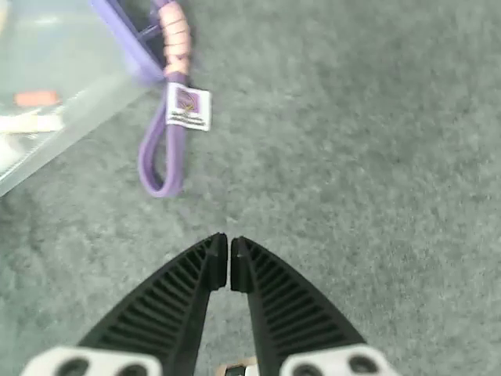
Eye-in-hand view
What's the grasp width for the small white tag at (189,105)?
0.031 meters

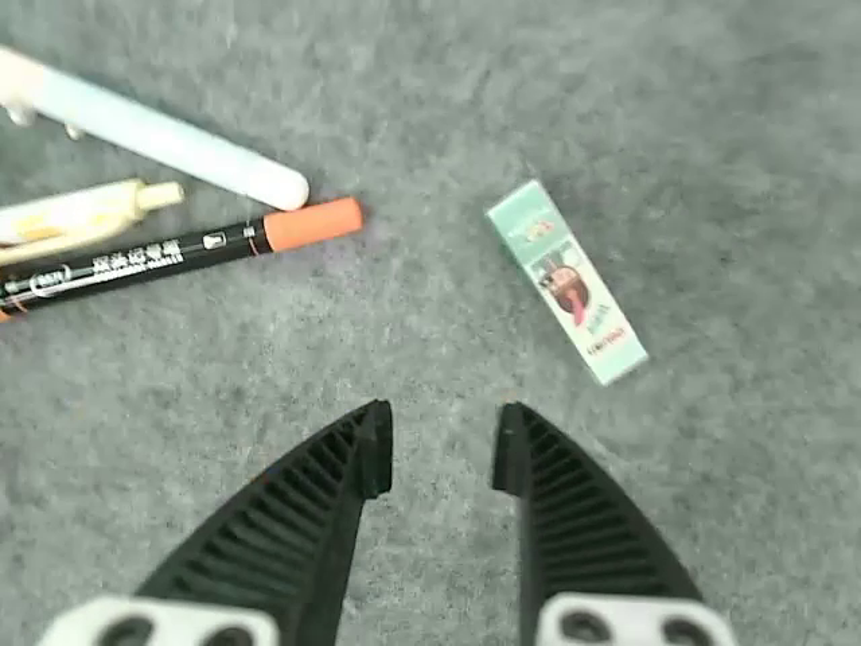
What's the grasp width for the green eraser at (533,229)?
0.016 meters

